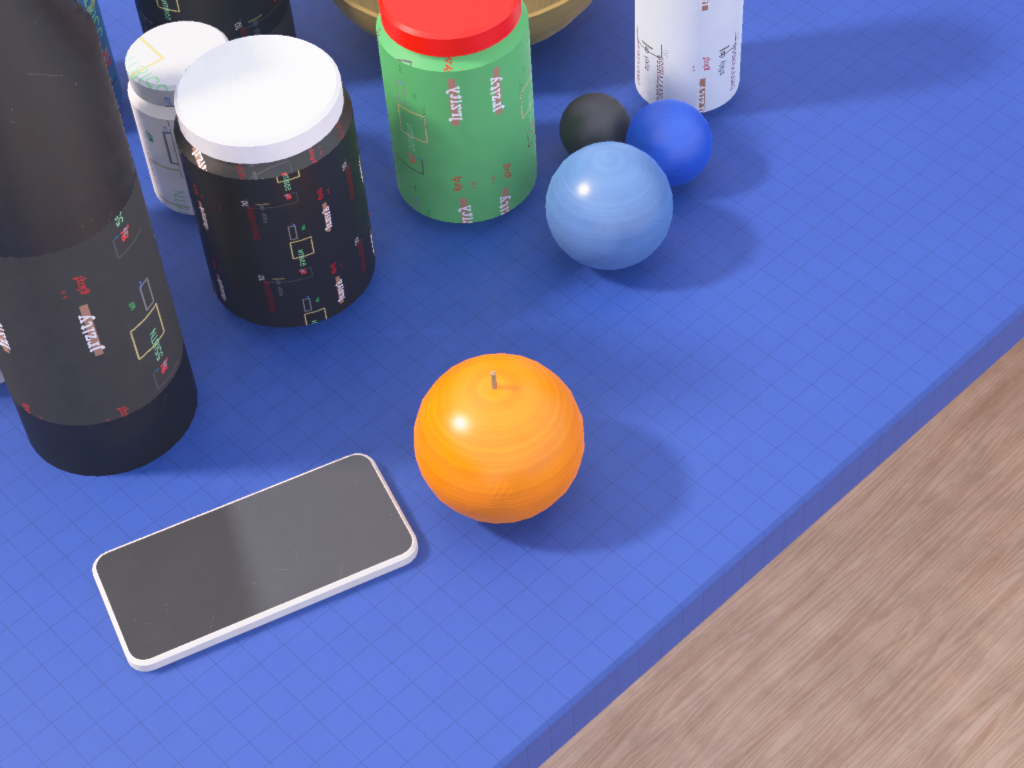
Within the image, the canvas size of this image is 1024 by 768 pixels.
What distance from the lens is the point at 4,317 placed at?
0.845 metres

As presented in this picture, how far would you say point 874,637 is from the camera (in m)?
1.883

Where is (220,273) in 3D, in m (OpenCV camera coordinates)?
(-0.150, -0.057, 0.965)

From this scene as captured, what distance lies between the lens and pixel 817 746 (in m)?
1.808

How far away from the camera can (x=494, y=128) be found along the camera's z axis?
97.4 cm

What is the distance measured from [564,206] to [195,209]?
18.7 centimetres

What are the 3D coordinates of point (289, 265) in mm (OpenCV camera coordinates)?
(-112, -59, 943)

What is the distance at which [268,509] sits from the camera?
89.9 centimetres

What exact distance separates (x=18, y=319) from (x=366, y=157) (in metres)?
0.282

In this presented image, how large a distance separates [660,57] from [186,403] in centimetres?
32.8

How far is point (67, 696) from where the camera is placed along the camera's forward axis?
847mm

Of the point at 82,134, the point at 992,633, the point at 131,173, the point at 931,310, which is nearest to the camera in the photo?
the point at 82,134

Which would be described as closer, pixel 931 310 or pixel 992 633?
pixel 931 310

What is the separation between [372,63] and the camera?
1.119 metres

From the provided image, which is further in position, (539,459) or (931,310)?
(931,310)

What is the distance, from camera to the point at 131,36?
114.7 cm

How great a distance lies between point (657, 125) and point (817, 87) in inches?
5.16
